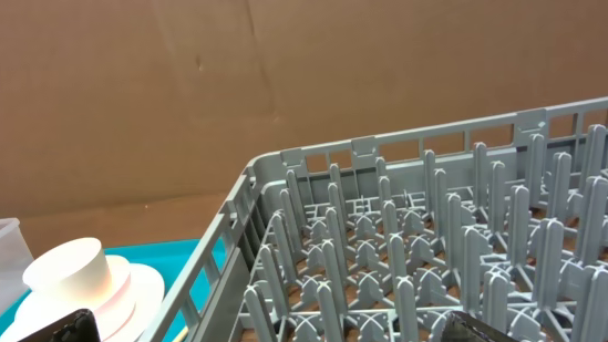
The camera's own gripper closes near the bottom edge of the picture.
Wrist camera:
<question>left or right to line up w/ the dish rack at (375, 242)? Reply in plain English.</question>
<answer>Going by the photo, right.</answer>
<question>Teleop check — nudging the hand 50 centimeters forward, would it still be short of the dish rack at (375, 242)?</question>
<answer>nope</answer>
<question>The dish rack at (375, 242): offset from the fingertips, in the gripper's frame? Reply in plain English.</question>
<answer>It's 11.3 centimeters right, 13.1 centimeters down and 25.7 centimeters forward.</answer>
